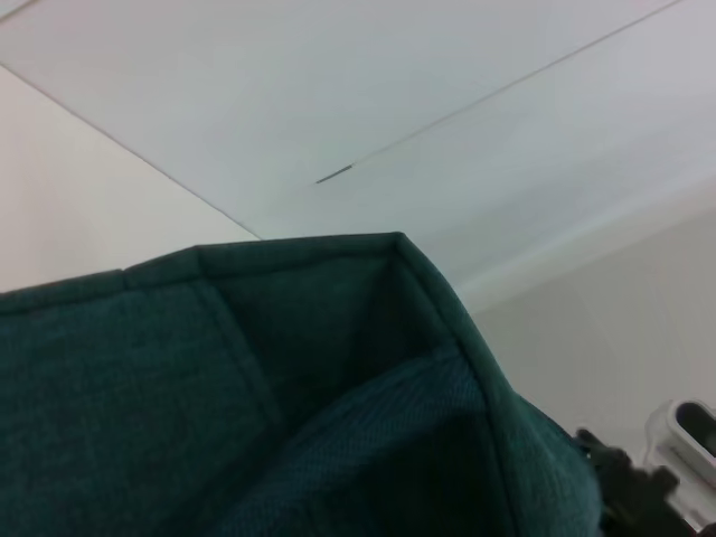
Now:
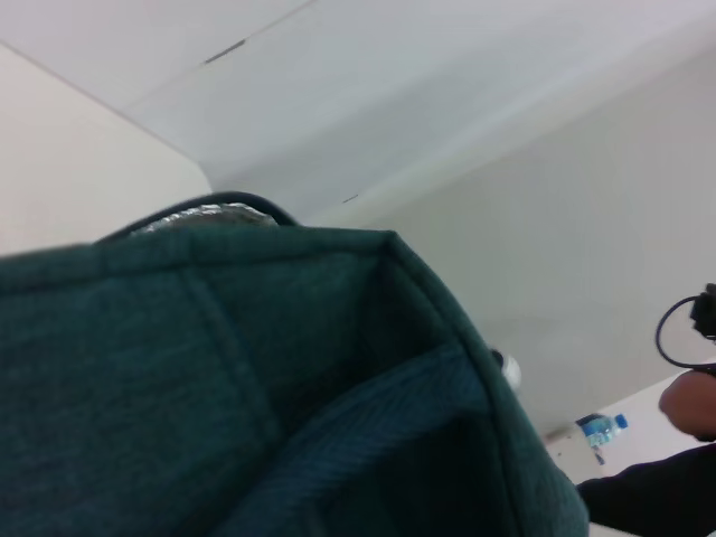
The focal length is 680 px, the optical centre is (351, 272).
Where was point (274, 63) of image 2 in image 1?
[376, 181]
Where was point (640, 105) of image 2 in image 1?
out of view
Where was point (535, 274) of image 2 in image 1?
[621, 385]
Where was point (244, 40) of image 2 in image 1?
[352, 165]
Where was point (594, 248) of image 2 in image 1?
[684, 362]
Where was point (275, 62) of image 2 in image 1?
[378, 181]
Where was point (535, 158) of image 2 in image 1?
[621, 267]
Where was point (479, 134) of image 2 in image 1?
[564, 244]
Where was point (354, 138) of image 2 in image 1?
[442, 245]
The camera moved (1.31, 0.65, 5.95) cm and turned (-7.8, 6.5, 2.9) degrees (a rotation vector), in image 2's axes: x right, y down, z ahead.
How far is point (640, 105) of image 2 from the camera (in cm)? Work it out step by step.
Match in image 1: out of view, so can't triangulate
Depth ≈ 171.1 cm
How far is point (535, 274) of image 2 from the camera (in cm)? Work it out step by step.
Match in image 1: (621, 385)
Lens distortion: small
With the camera's turn undone = (621, 385) rotated by (7.8, -6.5, -2.9) degrees = (535, 278)
Disparity in y = 278 − 274 = 4 px, too small to triangulate
Depth ≈ 174.4 cm
